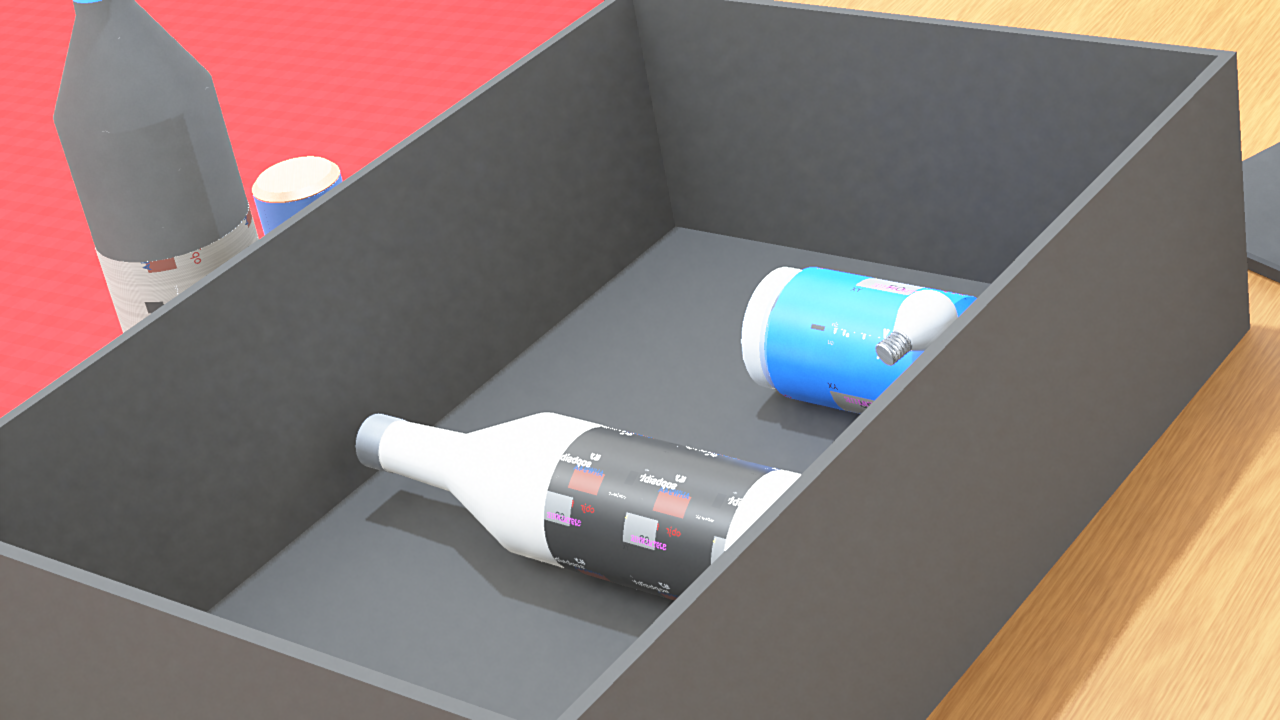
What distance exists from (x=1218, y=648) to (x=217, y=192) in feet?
1.896

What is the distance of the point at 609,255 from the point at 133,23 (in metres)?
0.365

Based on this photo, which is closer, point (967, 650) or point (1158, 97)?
point (967, 650)

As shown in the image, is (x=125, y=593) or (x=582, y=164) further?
(x=582, y=164)

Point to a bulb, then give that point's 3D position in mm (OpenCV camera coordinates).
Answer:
(917, 325), at (142, -18, 1216)

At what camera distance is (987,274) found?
1.412 metres

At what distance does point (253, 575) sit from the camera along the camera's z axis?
1285 millimetres

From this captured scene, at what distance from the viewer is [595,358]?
1.420 metres

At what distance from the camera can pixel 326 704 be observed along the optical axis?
93.3cm

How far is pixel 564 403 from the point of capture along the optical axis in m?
1.382

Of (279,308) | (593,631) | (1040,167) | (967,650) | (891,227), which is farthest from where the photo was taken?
(891,227)

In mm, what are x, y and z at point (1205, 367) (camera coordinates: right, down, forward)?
(307, 4, 1286)

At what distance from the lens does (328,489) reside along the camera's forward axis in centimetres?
132.3

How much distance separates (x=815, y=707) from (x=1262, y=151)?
2.065 feet

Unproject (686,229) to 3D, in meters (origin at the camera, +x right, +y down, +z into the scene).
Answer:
(0.030, -0.085, 1.542)

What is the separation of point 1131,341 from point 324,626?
1.442 feet

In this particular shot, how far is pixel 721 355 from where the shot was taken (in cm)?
139.8

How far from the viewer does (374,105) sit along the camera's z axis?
4068 mm
